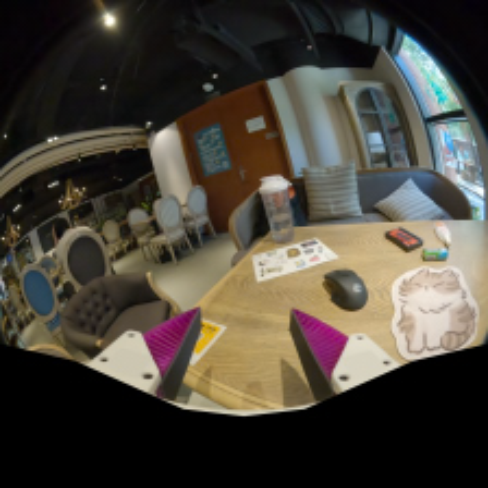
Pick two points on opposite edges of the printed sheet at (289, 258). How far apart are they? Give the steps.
Actual size ≈ 22.0 cm
Opposite edges: (253, 269), (327, 248)
Apparent size = sqrt((327 - 253)^2 + (269 - 248)^2) = 77 px
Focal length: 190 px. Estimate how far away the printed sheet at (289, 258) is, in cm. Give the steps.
Depth = focal length * actual size / apparent size = 190 * 22.0 / 77 = 54.3 cm
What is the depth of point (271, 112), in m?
2.417
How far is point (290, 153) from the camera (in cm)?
253.0
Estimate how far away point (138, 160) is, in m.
4.801
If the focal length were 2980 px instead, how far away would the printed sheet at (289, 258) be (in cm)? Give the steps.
Depth = focal length * actual size / apparent size = 2980 * 22.0 / 77 = 851.4 cm
